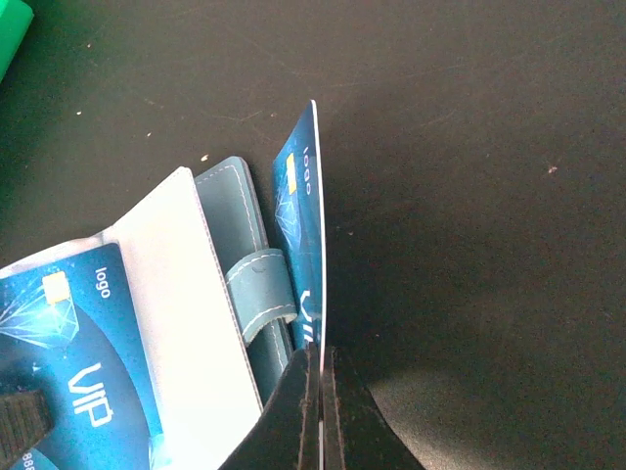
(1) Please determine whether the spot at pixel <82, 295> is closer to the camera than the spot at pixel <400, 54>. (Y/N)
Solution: N
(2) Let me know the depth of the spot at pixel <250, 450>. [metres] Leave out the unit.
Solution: 0.053
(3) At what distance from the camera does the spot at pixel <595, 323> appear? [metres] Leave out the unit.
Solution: 0.096
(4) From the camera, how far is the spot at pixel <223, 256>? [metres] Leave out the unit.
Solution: 0.137
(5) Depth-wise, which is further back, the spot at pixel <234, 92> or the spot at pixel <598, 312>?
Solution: spot at pixel <234, 92>
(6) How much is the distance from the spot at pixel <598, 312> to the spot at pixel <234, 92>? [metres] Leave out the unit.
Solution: 0.135
